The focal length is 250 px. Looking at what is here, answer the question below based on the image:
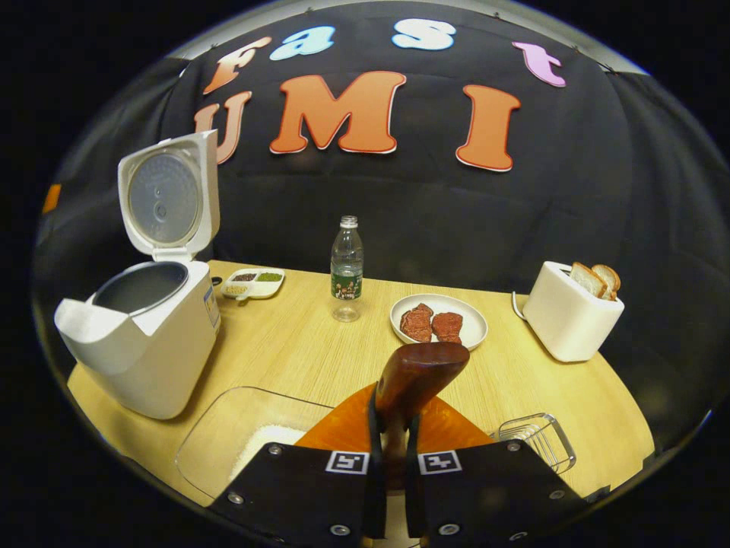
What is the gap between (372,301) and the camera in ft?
1.823

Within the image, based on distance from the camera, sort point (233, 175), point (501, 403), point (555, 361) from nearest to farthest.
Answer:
point (501, 403) → point (555, 361) → point (233, 175)

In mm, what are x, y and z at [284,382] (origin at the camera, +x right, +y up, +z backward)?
(-123, -177, -311)

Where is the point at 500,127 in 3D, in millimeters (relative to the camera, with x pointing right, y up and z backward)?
(339, 442, -452)

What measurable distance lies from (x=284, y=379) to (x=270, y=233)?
51.3cm

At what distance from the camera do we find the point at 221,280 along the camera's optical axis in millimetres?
604

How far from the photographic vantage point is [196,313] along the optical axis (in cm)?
28.5

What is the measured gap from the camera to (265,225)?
2.229ft

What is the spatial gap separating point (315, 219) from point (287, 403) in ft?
1.790

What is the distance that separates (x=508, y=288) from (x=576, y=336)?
0.380m

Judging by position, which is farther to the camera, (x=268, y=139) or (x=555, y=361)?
(x=268, y=139)

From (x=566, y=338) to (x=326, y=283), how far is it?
56.7 cm

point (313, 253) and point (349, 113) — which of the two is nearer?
point (349, 113)

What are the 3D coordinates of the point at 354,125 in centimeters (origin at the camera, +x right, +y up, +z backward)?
(-3.8, 42.8, -51.5)

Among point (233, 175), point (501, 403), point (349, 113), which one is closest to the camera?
point (501, 403)

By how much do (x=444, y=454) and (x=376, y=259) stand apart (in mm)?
632

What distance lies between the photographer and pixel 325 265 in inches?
28.08

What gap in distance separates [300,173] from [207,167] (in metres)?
0.364

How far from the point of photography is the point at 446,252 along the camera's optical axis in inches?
25.14

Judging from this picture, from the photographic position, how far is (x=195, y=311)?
28.2 centimetres

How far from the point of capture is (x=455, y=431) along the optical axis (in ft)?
0.267

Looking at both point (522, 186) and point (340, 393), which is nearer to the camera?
point (340, 393)

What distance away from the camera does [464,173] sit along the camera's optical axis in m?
0.533
